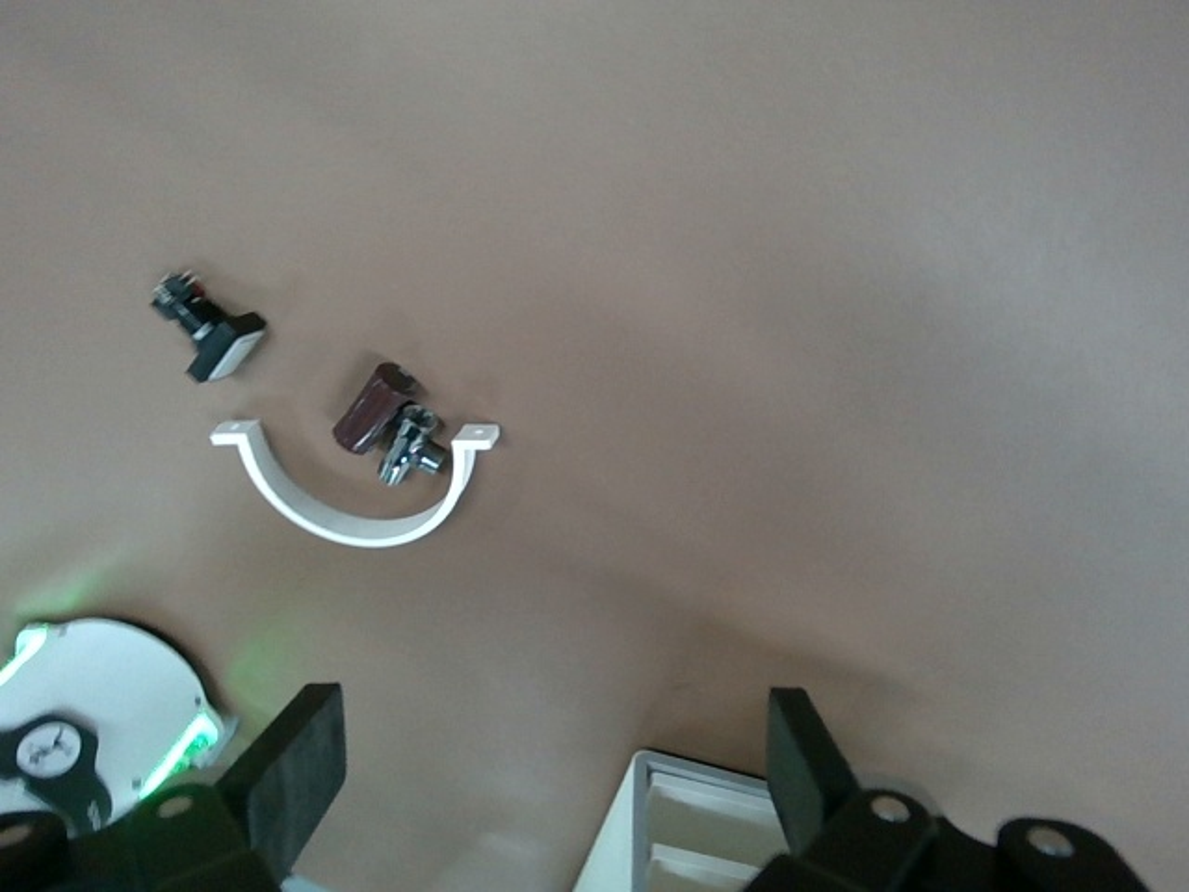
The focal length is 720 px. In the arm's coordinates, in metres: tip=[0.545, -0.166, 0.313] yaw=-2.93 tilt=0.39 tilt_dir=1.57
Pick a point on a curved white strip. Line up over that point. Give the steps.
Curved white strip: at (344, 528)
Going straight down, the gripper lands at: (626, 321)
Gap right in the picture ≈ -0.207 m
Gap up in the picture ≈ -0.154 m
Picture right, in the arm's axes = (cos(yaw), sin(yaw)) = (cos(-2.93), sin(-2.93)) = (-0.978, -0.210)
Picture up, in the arm's axes = (-sin(yaw), cos(yaw)) = (0.210, -0.978)
Move = gap right * picture right + gap up * picture up = -0.207 * (-0.978, -0.210) + (-0.154) * (0.210, -0.978) = (0.170, 0.194) m
Goal = tip + move = (0.545, -0.166) + (0.170, 0.194) = (0.715, 0.028) m
Length of the move = sqrt(0.170^2 + 0.194^2) = 0.258 m
Lined up before moving (within 0.02 m)? 0.258 >= 0.02, so no
